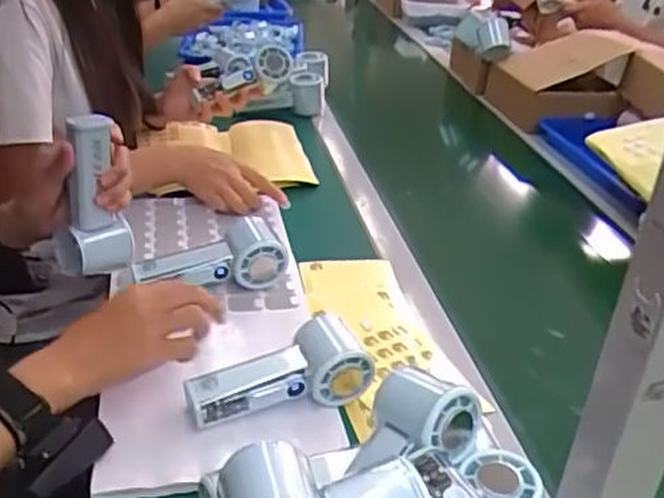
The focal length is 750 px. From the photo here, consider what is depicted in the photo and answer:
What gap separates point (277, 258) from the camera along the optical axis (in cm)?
78.0

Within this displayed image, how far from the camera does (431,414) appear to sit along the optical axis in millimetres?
503

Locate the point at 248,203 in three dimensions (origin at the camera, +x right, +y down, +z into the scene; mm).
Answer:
(-109, -60, 970)

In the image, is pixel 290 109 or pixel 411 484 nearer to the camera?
pixel 411 484

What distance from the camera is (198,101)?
3.662 ft

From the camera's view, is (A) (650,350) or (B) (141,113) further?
(B) (141,113)

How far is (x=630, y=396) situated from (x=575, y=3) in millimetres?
1568

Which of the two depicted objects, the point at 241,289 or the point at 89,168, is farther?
the point at 241,289

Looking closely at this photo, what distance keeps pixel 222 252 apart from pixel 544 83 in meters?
0.805

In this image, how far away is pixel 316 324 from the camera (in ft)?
2.102

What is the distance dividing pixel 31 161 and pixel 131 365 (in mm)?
420

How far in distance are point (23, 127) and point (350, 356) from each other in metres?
0.484

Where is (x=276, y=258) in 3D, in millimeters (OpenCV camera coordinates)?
(-59, 10, 780)

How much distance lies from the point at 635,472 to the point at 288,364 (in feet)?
0.924

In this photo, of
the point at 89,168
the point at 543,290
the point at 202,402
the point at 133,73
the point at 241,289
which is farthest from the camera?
the point at 543,290

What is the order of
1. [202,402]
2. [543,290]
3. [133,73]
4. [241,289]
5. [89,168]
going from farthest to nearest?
[543,290], [133,73], [241,289], [89,168], [202,402]

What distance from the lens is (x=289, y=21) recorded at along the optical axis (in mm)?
1954

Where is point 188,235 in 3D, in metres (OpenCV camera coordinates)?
(-0.180, -0.017, 0.929)

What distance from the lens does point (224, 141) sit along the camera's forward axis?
3.979 feet

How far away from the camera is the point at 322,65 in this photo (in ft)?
4.546

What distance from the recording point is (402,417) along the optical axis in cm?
52.2

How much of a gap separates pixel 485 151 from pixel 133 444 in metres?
1.118

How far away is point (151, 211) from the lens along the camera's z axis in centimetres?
95.9
